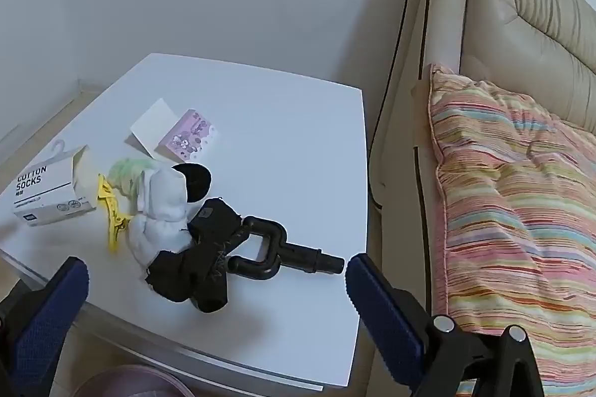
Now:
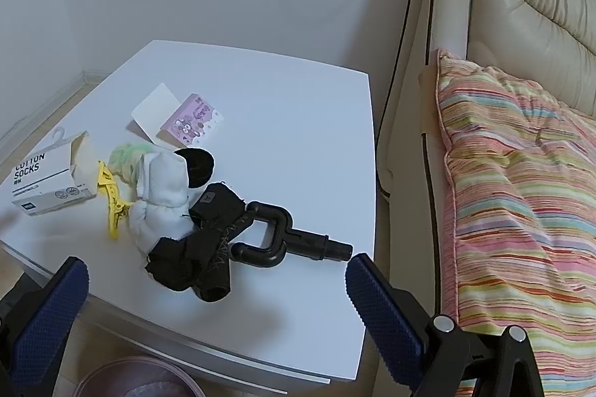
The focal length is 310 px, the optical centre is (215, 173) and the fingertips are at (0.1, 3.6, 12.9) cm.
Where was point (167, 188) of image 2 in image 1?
[167, 203]
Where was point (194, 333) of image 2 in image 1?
[190, 342]
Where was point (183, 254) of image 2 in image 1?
[181, 266]
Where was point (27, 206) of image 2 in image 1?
[28, 217]
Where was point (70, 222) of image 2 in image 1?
[70, 233]
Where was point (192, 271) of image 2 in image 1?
[190, 283]
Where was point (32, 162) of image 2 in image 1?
[34, 174]
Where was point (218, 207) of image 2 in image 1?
[215, 222]
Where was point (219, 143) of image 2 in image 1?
[216, 158]
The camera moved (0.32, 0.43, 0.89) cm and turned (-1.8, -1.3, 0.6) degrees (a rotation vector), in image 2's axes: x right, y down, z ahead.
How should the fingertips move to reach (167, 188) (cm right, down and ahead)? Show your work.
Same point in image 1: (167, 203)
Lens distortion: small
Corrected for the turn = (167, 203) rotated by (1.8, 1.3, -0.6) degrees = (175, 194)
Shift in x = 175 − 167 = 8 px, too small to triangulate
Depth by eye ≈ 20.2 cm
Right of the camera = (x − centre x) × depth / focal length = (167 − 215) × 20.2 / 310 = -3.1 cm
Down from the camera = (y − centre y) × depth / focal length = (188 − 173) × 20.2 / 310 = 1.0 cm
Offset = (right, down, depth) − fingertips = (-3.1, 1.0, 20.2) − (0.1, 3.6, 12.9) = (-3.2, -2.6, 7.3) cm
Between the fingers? no
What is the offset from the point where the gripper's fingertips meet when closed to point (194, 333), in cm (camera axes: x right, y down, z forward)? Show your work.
Same point in image 1: (190, 342)
Lens distortion: too large to triangulate
Depth by eye ≈ 17.5 cm
Right of the camera ≈ -1.3 cm
Down from the camera ≈ 10.0 cm
Offset = (right, down, depth) − fingertips = (-1.3, 10.0, 17.5) − (0.1, 3.6, 12.9) = (-1.4, 6.4, 4.6) cm
Between the fingers? no
